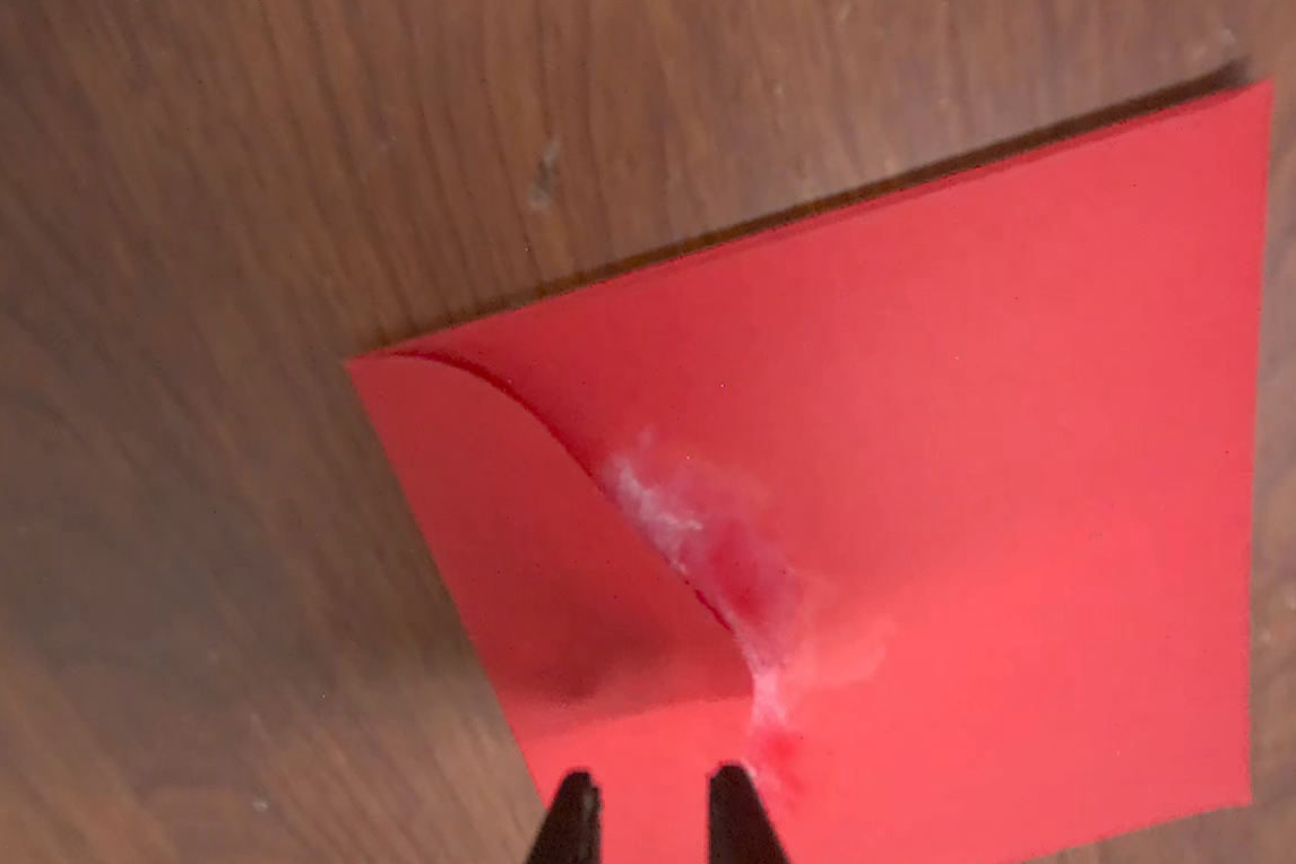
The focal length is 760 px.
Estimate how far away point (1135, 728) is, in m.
0.121
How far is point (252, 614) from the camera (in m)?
0.105
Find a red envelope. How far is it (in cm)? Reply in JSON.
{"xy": [945, 485], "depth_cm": 10.3}
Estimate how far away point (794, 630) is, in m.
0.109
